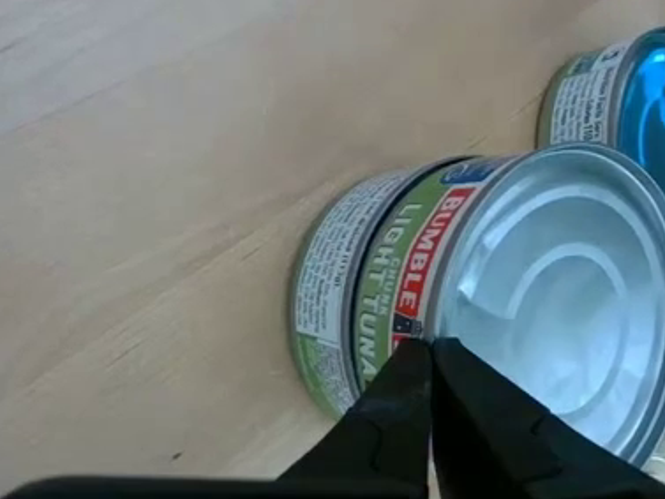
How far does the camera sit from point (533, 76) (mm)? Format: JSON

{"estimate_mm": 208}

Need depth of point (18, 459) from the camera. (Unit: mm) Format: JSON

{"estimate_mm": 120}

the camera and point (41, 268) more than 60mm apart? Format: JSON

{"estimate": true}

Looking at this photo, what's the depth of point (13, 215) (mm)? Format: JSON

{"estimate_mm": 118}

How far do you reckon point (113, 201) is from point (18, 459) (mm)? Format: JSON

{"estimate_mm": 57}

Give me the range from the camera to point (113, 201). (Unit: mm) Format: JSON

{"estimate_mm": 129}

Are the camera and point (11, 487) separated by more than 200mm? Format: JSON

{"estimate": false}

Give the depth of point (32, 357) relative to the camera. (Unit: mm) Format: JSON

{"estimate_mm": 121}

